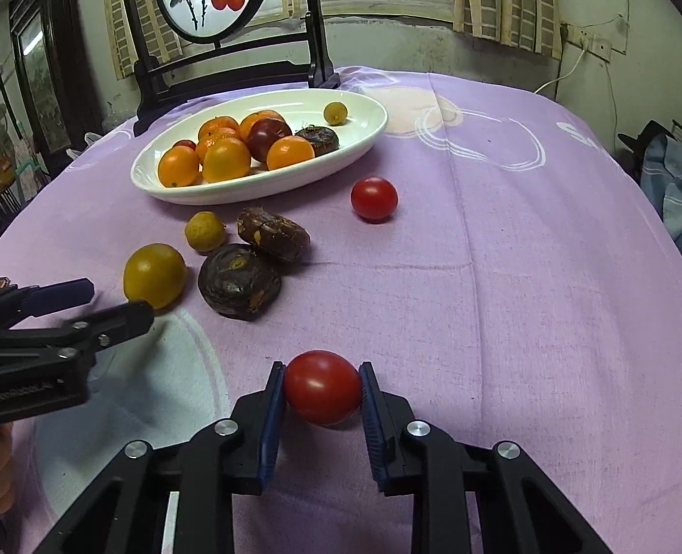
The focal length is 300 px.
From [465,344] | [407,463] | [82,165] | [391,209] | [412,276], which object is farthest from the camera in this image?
[82,165]

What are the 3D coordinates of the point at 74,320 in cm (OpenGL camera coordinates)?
(-11.6, -1.7, -9.3)

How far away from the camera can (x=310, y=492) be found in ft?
0.32

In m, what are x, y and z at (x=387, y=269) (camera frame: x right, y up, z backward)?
(0.026, 0.005, -0.171)

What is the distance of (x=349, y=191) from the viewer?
22.4 cm

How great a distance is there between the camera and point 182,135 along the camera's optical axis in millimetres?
302

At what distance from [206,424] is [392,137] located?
290 millimetres

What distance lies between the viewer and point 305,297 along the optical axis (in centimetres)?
16.1

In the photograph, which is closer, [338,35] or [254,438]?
[254,438]

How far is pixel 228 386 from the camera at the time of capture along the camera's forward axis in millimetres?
128

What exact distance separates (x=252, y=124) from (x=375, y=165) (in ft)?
0.38

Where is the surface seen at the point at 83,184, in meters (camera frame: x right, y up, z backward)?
(-0.366, 0.141, -0.305)

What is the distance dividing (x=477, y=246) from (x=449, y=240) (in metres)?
0.02

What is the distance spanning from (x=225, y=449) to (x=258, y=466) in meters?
0.01

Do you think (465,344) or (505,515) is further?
(465,344)

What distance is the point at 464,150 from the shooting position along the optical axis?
250mm

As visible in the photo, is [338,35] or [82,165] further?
[338,35]

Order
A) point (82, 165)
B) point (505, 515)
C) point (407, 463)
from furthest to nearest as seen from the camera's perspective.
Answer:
1. point (82, 165)
2. point (407, 463)
3. point (505, 515)

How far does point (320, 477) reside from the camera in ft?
0.33

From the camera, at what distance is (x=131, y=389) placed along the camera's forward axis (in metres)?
0.12

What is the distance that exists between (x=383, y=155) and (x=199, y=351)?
0.22 metres

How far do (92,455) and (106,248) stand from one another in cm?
17.7

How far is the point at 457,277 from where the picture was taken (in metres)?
0.16
